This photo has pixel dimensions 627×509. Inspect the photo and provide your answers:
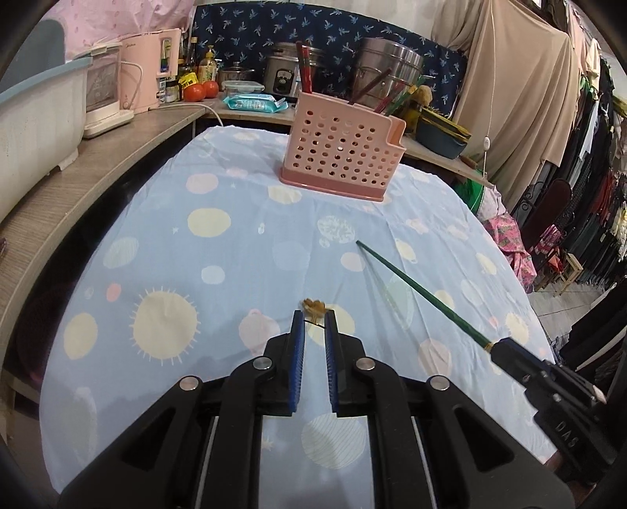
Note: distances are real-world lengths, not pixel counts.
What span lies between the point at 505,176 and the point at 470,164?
490 millimetres

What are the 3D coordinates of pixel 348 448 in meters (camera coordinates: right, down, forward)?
(0.025, 0.142, 0.132)

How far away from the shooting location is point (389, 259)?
11.45 inches

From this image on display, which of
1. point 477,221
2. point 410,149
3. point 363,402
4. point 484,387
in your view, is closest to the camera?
point 363,402

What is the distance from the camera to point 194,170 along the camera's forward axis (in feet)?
1.073

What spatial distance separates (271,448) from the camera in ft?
0.403

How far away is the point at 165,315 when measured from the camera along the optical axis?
170 mm

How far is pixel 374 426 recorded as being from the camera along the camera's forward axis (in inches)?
2.10

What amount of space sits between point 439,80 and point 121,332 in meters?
1.440

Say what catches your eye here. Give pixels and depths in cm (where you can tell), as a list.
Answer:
- white tub (35, 117)
- blue spotted tablecloth (234, 255): 23.7 cm
- green chopstick (423, 292)
- wooden counter (78, 188)
- pink appliance (151, 66)
- pink perforated utensil holder (341, 153): 33.2 cm

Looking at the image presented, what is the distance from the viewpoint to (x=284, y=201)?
0.320 metres

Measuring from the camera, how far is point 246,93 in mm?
672

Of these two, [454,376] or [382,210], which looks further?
[382,210]

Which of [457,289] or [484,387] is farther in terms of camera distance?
[457,289]

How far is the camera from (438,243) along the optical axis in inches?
13.64

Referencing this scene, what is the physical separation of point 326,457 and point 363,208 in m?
0.319

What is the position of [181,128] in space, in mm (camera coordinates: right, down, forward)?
(-283, -267, 405)

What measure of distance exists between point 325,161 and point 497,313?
0.345m
